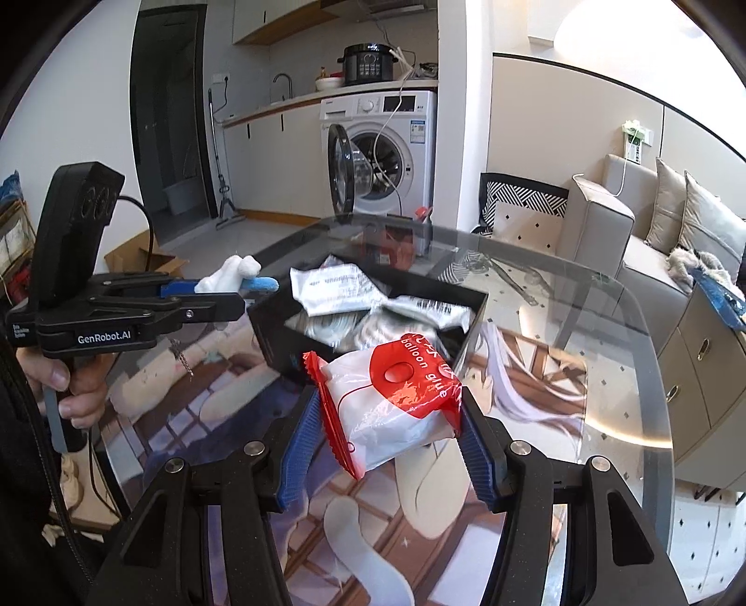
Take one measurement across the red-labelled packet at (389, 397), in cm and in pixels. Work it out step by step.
Physical span ≈ 5.4 cm
Opposite edges: (323, 418), (456, 377)
Span in pixels = √((456 − 323)² + (418 − 377)²) = 139 px
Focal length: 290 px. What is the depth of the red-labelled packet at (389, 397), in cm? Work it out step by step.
Distance from the camera = focal length × physical span / span in pixels = 290 × 5.4 / 139 = 11.3 cm
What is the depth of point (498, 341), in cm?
29.8
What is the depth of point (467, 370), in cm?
26.7
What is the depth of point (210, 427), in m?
0.212
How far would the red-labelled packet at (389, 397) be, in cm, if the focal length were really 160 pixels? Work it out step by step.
Distance from the camera = focal length × physical span / span in pixels = 160 × 5.4 / 139 = 6.2 cm
